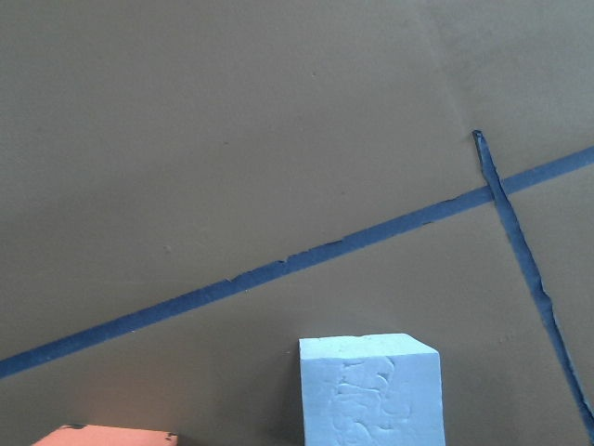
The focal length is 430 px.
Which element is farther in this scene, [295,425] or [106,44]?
[106,44]

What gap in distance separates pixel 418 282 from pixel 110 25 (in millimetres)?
240

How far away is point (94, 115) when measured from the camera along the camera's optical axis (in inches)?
10.04

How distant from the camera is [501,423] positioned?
242 millimetres

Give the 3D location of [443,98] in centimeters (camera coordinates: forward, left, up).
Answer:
(26.2, -8.8, 7.7)

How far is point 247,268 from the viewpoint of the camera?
9.76 inches

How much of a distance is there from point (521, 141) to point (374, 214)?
100 mm

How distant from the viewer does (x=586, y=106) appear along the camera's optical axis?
0.264 m

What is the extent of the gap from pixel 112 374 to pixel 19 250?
89 mm

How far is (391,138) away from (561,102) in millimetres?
109

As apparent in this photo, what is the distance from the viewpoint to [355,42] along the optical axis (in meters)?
0.265

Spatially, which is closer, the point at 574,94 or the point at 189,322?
the point at 189,322

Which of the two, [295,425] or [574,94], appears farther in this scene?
[574,94]

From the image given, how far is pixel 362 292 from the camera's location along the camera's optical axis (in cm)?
24.8

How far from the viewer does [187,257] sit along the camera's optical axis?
24.8 centimetres

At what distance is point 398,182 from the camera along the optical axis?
255 mm

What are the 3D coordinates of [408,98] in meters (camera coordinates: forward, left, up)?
(0.261, -0.067, 0.077)

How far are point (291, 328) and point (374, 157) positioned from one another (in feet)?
0.364

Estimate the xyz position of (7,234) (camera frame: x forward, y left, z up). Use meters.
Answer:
(0.246, 0.166, -0.005)

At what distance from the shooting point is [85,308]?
243mm

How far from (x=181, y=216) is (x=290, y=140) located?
0.078 m
